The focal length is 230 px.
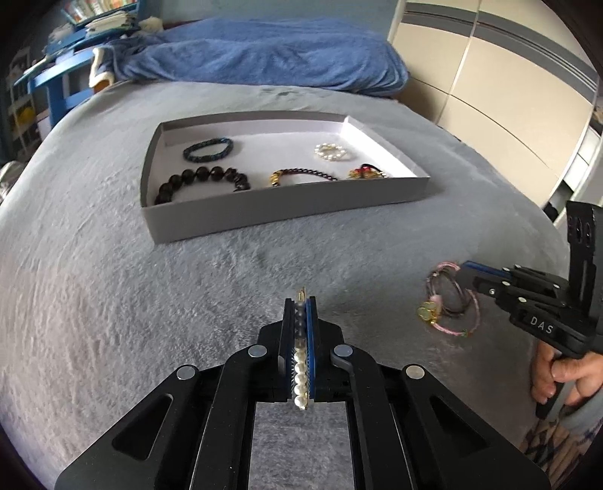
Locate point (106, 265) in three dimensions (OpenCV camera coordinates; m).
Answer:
(-0.147, 0.013, 0.128)

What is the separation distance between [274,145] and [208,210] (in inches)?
7.06

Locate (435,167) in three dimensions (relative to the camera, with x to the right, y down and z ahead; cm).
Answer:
(26.0, -15.9, 37.8)

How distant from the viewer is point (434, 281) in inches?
7.02

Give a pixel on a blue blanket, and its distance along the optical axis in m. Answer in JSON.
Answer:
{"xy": [264, 57], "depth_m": 0.667}

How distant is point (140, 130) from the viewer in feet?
0.932

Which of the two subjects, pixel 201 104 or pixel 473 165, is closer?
pixel 201 104

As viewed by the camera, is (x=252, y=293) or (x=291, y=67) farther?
(x=291, y=67)

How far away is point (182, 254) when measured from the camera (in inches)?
5.98

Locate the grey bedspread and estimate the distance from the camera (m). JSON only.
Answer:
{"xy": [113, 302], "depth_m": 0.114}

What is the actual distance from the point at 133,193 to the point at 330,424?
0.830 feet

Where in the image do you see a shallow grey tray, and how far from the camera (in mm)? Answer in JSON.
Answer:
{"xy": [264, 217], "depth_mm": 179}

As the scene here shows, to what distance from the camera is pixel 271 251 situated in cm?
16.9

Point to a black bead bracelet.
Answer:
(204,176)

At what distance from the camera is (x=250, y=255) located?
16.3 centimetres

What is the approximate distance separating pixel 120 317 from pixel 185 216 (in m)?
0.082

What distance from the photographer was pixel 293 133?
0.323m

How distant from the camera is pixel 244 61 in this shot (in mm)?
654

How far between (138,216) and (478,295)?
0.325 meters

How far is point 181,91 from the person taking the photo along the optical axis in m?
0.489

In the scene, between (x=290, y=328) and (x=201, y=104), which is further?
(x=201, y=104)
